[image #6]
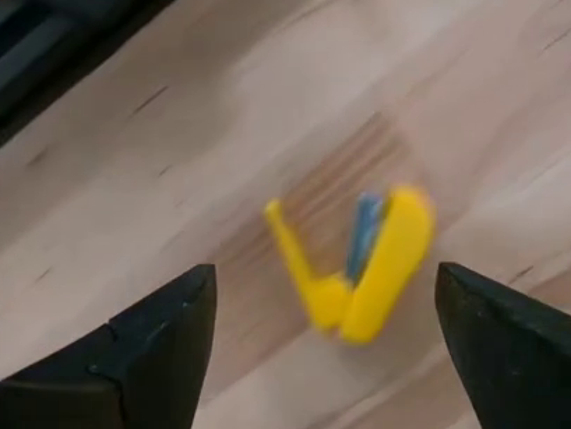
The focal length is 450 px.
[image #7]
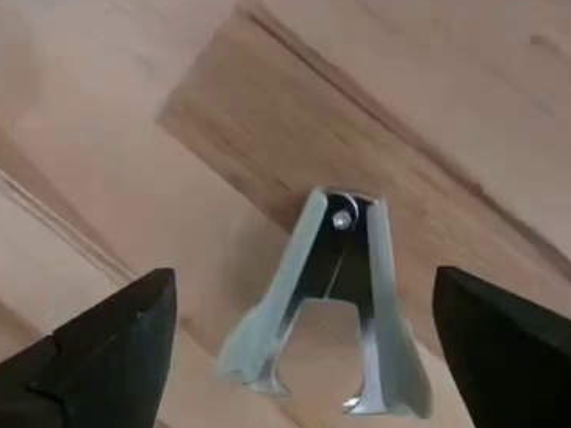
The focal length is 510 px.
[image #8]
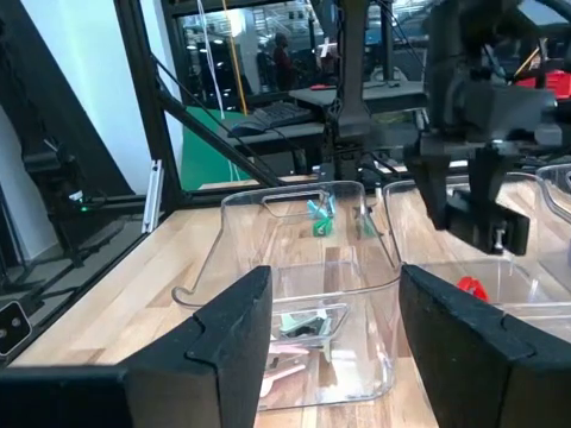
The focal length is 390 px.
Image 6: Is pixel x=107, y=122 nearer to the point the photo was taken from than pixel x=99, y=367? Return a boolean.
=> false
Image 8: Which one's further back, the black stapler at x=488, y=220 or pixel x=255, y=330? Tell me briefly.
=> I think the black stapler at x=488, y=220.
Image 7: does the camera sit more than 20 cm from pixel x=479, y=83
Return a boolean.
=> false
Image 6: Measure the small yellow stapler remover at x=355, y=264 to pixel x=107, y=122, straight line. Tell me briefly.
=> ~8.1 cm
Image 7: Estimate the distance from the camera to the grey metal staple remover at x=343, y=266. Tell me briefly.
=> Looks like 11.9 cm.
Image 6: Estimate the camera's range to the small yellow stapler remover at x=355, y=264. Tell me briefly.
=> Close to 11.5 cm.
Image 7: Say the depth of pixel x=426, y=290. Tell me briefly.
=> I'd estimate 12.6 cm.
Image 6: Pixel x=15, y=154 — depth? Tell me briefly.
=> Approximately 13.4 cm.
